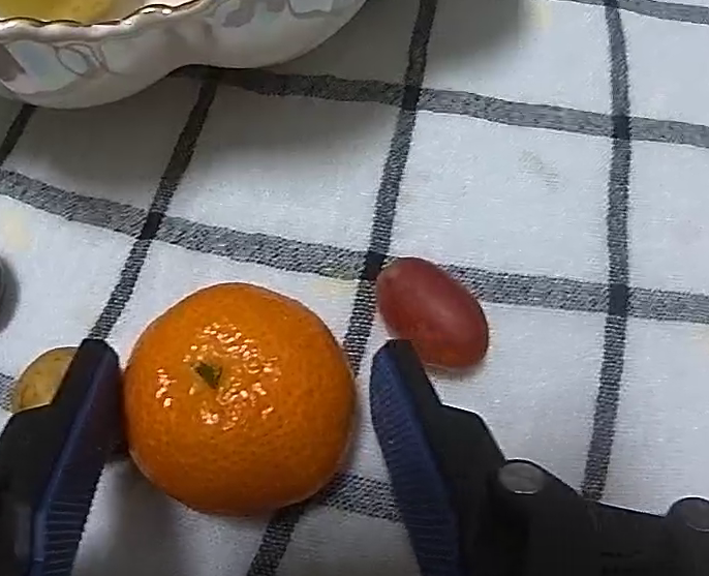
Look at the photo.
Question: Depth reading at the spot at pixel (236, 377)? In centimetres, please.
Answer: 10.9 cm.

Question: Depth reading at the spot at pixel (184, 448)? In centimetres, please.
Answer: 10.8 cm.

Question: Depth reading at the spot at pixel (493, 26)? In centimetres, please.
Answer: 18.4 cm.

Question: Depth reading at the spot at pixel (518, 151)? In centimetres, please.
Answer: 16.6 cm.

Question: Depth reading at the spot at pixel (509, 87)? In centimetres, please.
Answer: 17.5 cm.

